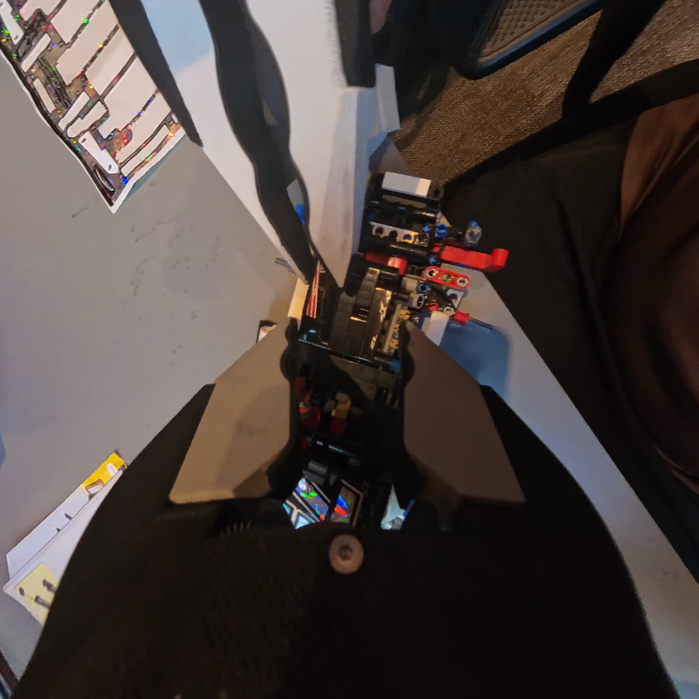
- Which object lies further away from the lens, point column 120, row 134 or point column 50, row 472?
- point column 50, row 472
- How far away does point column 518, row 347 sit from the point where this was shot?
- 17.4 cm
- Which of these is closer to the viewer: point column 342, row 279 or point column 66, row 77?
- point column 342, row 279
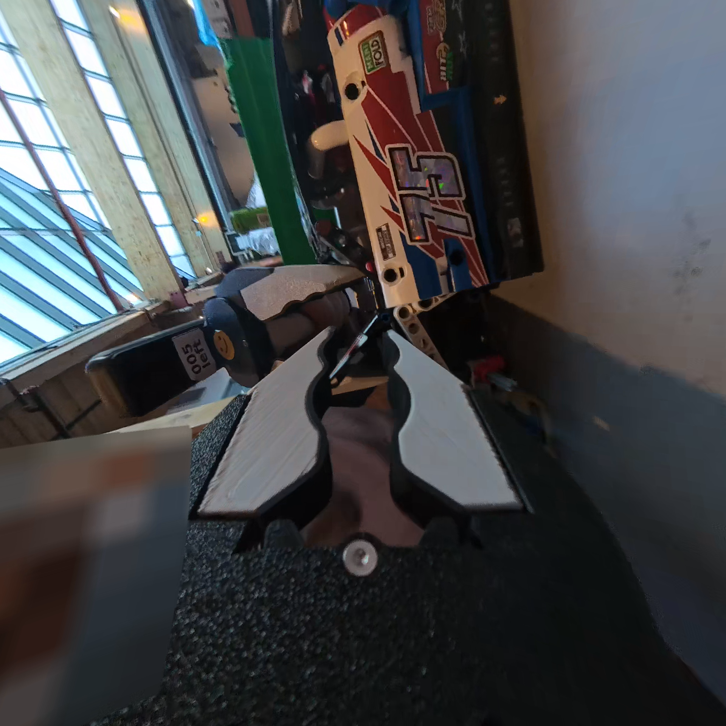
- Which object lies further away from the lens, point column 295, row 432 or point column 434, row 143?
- point column 434, row 143
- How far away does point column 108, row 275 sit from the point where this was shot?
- 490.5 cm
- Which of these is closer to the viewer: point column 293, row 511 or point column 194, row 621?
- point column 194, row 621
